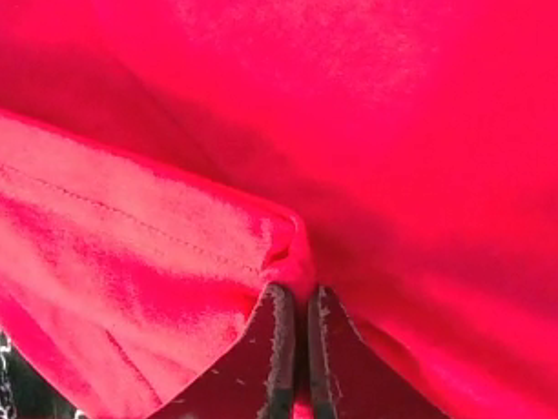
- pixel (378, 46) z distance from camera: 14.5 cm
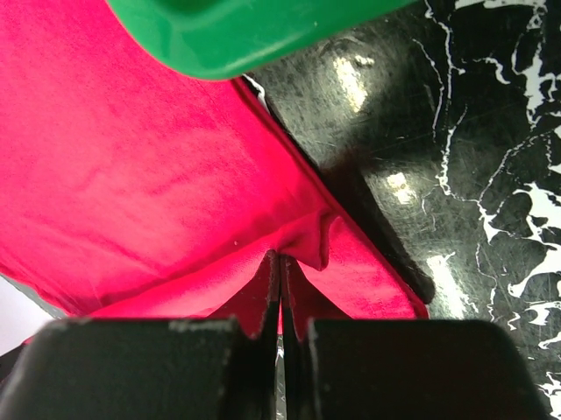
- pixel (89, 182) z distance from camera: 24.7 cm
